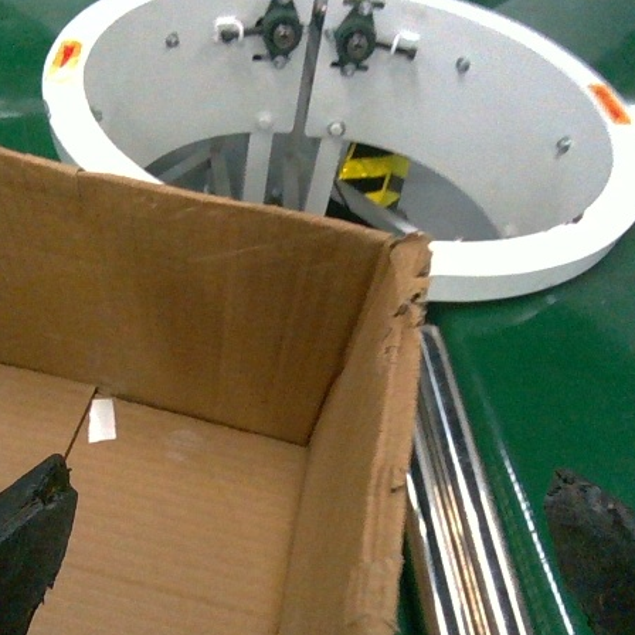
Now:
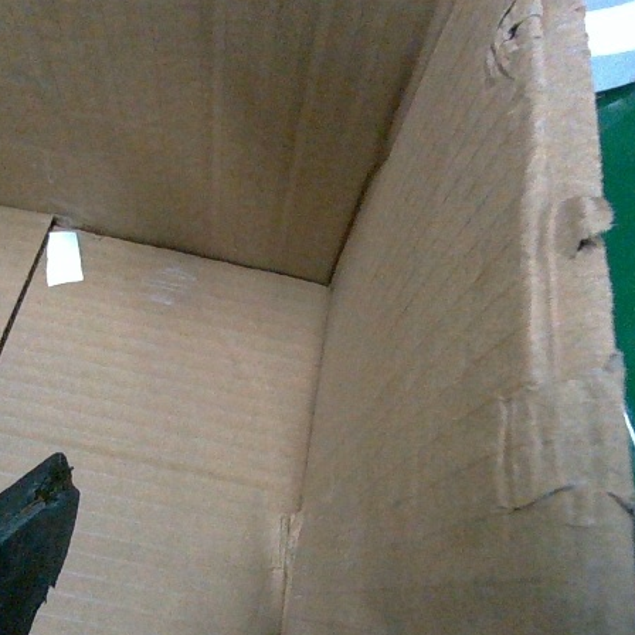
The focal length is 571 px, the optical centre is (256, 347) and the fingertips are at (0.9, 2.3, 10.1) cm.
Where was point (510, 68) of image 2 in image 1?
[382, 374]
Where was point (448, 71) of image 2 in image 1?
[367, 343]
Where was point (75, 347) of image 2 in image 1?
[107, 492]
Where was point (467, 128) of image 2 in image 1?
[367, 392]
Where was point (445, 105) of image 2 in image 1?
[364, 366]
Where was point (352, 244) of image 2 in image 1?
[323, 424]
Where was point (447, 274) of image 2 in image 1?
[350, 482]
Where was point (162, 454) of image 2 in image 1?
[170, 583]
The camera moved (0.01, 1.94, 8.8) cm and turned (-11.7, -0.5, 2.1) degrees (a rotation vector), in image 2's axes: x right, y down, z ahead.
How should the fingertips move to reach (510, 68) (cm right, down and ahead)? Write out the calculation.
In image 1: (382, 374)
Lens distortion: small
With the camera's turn undone = (382, 374) rotated by (11.7, 0.5, -2.1) degrees = (388, 252)
Disparity in y = 252 - 68 = 184 px
Pixels from centre = 252 - 347 = -95 px
Depth = (focal length × move down - pixels from centre × move ahead) / disparity = (571 × 1.94 - (-95) × 8.8) / 184 = (1107.74 - (-836)) / 184 = 1943.74 / 184 = 10.6 cm
Right of the camera = (x - centre x) × depth / focal length = (510 - 256) × 10.6 / 571 = 4.7 cm
Down from the camera = (y - centre y) × depth / focal length = (68 - 347) × 10.6 / 571 = -5.2 cm
Offset = (right, down, depth) - fingertips = (4.7, -5.2, 10.6) - (0.9, 2.3, 10.1) = (3.8, -7.5, 0.5) cm
Between the fingers? no
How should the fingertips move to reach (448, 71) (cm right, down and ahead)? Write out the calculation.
In image 1: (367, 343)
Lens distortion: small
With the camera's turn undone = (367, 343) rotated by (11.7, 0.5, -2.1) degrees = (372, 220)
Disparity in y = 220 - 71 = 149 px
Pixels from centre = 220 - 347 = -127 px
Depth = (focal length × move down - pixels from centre × move ahead) / disparity = (571 × 1.94 - (-127) × 8.8) / 149 = (1107.74 - (-1117.6)) / 149 = 2225.34 / 149 = 14.9 cm
Right of the camera = (x - centre x) × depth / focal length = (448 - 256) × 14.9 / 571 = 5.0 cm
Down from the camera = (y - centre y) × depth / focal length = (71 - 347) × 14.9 / 571 = -7.2 cm
Offset = (right, down, depth) - fingertips = (5.0, -7.2, 14.9) - (0.9, 2.3, 10.1) = (4.1, -9.5, 4.8) cm
Between the fingers? no
